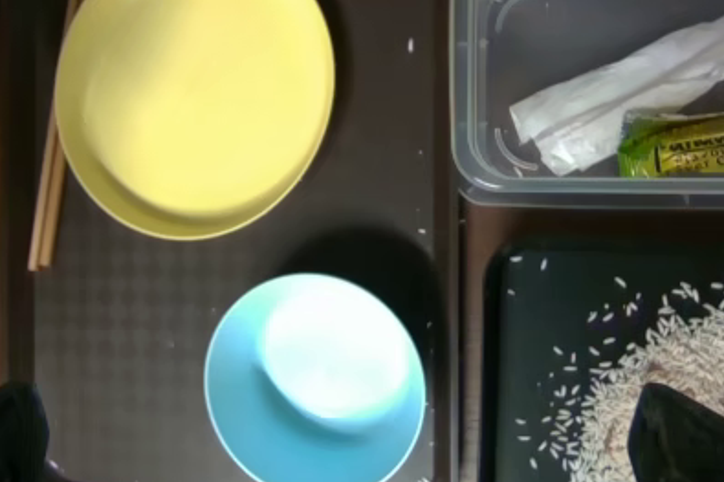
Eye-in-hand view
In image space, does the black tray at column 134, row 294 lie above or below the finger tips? Above.
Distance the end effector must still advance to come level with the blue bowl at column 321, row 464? ~17.3 centimeters.
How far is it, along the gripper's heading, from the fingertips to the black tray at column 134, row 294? ~26.1 centimeters.
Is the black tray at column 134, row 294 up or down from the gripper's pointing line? Down.
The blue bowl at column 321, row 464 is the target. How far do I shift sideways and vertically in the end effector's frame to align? 0.6 centimeters left and 19.3 centimeters down.
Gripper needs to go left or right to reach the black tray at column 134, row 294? Left.
